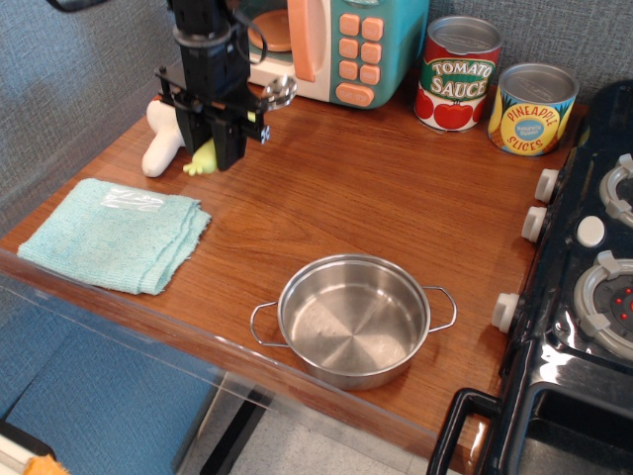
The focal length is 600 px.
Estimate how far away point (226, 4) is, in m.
0.402
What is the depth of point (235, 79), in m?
0.457
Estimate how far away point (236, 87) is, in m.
0.455
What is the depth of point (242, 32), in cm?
44.2
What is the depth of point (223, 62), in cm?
43.5
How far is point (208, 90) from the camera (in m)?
0.441
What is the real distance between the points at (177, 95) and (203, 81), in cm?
5.1
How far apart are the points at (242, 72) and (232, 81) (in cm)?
1.3
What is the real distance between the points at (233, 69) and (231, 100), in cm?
2.6
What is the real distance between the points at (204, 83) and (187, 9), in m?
0.054
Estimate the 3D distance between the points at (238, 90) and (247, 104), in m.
0.021
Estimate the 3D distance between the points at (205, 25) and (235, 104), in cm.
5.8
